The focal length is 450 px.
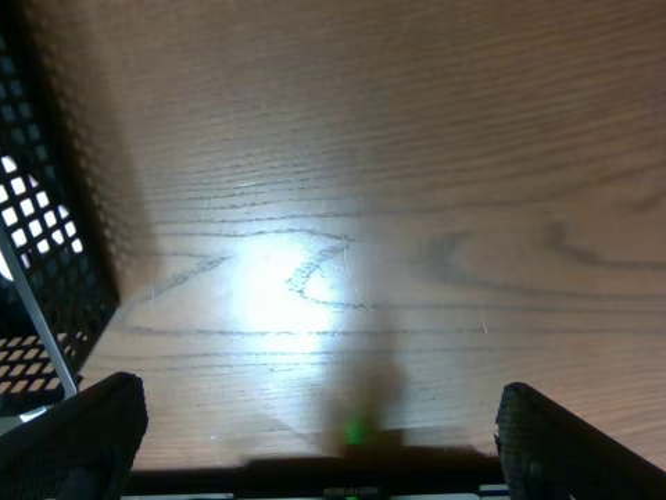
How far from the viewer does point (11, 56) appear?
0.245m

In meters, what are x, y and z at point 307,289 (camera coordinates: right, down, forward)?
(-0.018, 0.028, 0.314)

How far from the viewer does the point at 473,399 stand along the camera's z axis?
0.345m

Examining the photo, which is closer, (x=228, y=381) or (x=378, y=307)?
(x=378, y=307)

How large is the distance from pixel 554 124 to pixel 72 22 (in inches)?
11.14

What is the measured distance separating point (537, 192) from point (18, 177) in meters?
0.298

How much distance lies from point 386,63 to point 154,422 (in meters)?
0.333

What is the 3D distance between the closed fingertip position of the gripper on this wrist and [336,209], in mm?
203

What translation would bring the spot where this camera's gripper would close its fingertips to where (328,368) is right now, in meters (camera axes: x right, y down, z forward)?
(0.000, 0.055, 0.246)

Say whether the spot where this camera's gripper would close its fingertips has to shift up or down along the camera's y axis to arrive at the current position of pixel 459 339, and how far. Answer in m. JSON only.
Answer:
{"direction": "down", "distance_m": 0.029}

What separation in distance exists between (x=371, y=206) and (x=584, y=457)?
8.96 inches

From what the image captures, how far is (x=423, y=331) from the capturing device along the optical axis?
323mm

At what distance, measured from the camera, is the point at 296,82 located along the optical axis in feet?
0.850

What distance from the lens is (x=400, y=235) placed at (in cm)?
29.4

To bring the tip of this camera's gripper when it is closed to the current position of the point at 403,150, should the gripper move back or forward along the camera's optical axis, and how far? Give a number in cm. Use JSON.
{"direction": "forward", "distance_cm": 17.7}

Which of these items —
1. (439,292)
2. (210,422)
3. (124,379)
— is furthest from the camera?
(210,422)

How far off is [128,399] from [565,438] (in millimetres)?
79

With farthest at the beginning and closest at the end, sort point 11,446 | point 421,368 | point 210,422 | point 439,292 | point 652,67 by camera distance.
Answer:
point 210,422 > point 421,368 > point 439,292 > point 652,67 > point 11,446

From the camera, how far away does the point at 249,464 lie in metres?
0.388

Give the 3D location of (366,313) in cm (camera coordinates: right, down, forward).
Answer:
(2.4, 4.5, 31.9)

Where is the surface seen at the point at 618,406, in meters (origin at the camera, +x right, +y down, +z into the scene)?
(0.212, 0.116, 0.340)

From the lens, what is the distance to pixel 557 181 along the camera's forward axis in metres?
0.274

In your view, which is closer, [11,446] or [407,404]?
[11,446]

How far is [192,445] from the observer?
383 mm

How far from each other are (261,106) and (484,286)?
186 mm

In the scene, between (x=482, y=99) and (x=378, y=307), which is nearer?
(x=482, y=99)

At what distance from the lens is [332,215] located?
0.291m
